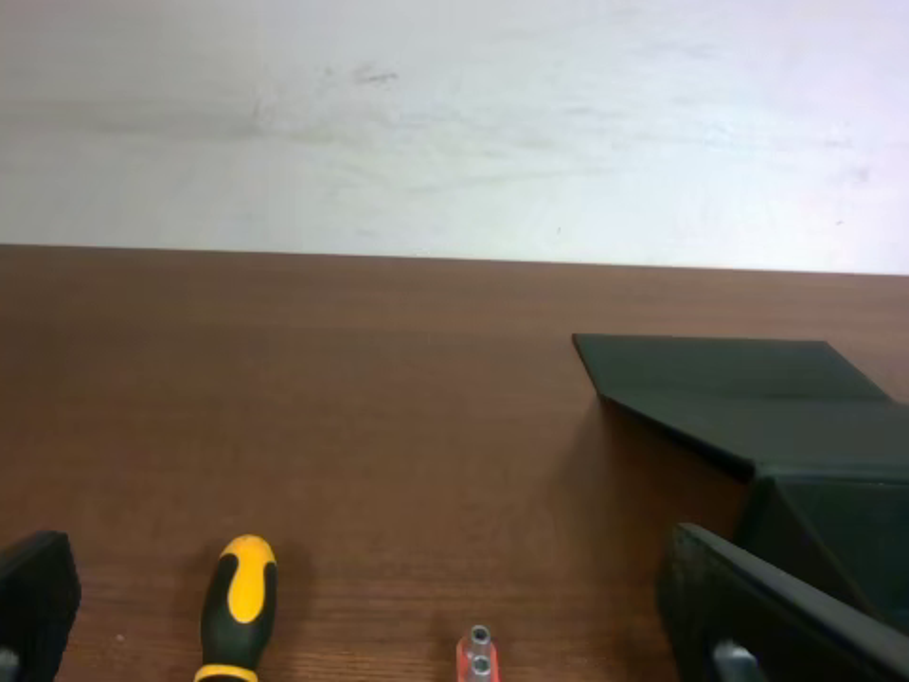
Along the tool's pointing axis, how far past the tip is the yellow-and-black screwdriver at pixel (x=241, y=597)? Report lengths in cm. 10.7 centimeters
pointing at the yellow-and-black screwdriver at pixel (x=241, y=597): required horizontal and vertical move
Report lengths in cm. left 5.2 centimeters / down 13.0 centimeters
